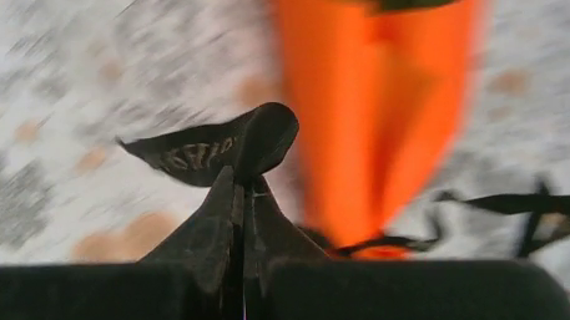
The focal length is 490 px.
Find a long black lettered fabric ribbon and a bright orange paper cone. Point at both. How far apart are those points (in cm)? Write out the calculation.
Long black lettered fabric ribbon: pixel (251, 142), depth ≈ 14.1 cm
Bright orange paper cone: pixel (376, 80), depth ≈ 37.9 cm
Offset across the image ≈ 10.9 cm
Depth offset = 37.9 − 14.1 = 23.8 cm
Total distance = √(offset across the image² + depth offset²) = √(10.9² + 23.8²) = 26.2 cm
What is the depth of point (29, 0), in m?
0.318
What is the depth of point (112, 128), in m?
0.352
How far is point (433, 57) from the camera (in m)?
0.387
